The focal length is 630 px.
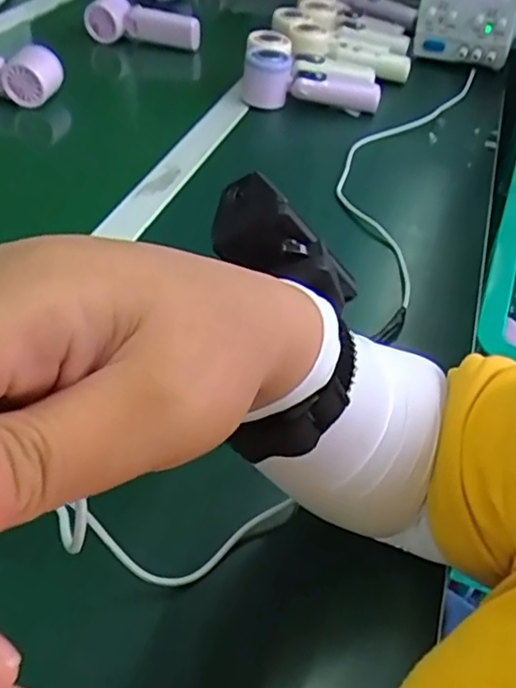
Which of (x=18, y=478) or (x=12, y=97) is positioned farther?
(x=12, y=97)

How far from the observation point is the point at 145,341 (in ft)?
0.428

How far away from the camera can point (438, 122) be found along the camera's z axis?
0.743m

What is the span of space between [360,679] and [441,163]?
0.532 meters

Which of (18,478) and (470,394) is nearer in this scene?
(18,478)

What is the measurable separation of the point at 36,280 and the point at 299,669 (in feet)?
1.172

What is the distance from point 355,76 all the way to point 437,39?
198 mm

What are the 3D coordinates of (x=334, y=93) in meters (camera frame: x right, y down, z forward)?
(0.095, -0.312, 0.777)

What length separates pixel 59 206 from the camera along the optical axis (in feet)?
2.897

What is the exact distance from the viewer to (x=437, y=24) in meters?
0.938

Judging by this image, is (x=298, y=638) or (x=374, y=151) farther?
(x=374, y=151)

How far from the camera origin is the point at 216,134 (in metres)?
0.742

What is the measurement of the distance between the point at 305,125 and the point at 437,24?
1.122ft

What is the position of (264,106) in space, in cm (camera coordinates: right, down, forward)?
(0.9, -30.9, 81.6)

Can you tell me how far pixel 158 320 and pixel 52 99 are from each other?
2.561ft

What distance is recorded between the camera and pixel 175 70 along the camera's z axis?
1.005 m

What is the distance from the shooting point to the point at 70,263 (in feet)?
0.416

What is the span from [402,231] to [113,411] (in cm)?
49.3

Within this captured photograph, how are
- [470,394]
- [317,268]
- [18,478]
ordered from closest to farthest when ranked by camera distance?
[18,478] < [317,268] < [470,394]

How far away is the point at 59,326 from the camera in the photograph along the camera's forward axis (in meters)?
0.122

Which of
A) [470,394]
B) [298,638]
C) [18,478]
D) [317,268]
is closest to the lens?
[18,478]

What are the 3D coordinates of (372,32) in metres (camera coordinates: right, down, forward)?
(0.170, -0.461, 0.924)

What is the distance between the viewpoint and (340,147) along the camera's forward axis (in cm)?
75.9
